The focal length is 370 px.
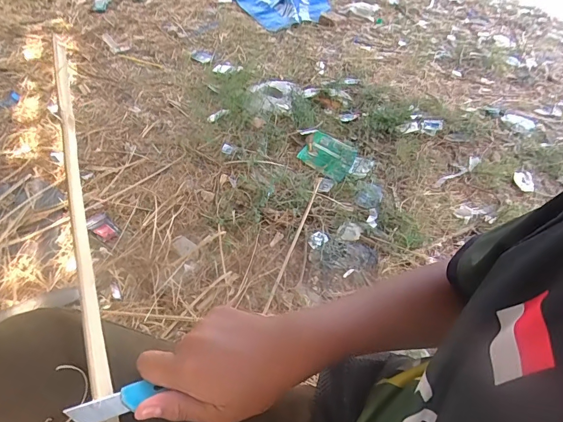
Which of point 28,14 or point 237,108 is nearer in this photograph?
point 237,108

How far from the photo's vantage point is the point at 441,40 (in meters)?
1.71

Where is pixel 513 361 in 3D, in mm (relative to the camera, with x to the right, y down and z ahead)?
(119, 77, 188)

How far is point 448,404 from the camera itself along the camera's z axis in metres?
0.21

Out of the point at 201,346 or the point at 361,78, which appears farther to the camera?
the point at 361,78

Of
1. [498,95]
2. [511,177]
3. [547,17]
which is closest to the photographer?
[511,177]

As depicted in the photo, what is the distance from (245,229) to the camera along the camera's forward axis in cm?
95.9

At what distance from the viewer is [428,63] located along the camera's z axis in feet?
5.13

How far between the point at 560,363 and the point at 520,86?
166.6cm

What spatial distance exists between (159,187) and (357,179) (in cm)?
57.9

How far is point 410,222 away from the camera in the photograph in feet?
3.18

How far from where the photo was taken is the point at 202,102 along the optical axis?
1344mm

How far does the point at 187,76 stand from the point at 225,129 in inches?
17.32

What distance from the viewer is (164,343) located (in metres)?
0.38

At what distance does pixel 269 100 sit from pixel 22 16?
1.40m

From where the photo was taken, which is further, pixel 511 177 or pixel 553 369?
pixel 511 177

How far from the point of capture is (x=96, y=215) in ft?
3.28

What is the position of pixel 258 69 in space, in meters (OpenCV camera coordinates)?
(-0.096, -0.582, 1.506)

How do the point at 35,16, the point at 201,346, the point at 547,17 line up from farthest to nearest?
the point at 547,17, the point at 35,16, the point at 201,346

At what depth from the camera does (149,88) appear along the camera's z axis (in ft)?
4.68

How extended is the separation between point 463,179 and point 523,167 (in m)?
0.20

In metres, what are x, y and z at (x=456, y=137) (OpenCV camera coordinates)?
(0.568, -0.239, 1.191)

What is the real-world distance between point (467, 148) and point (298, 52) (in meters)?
0.83
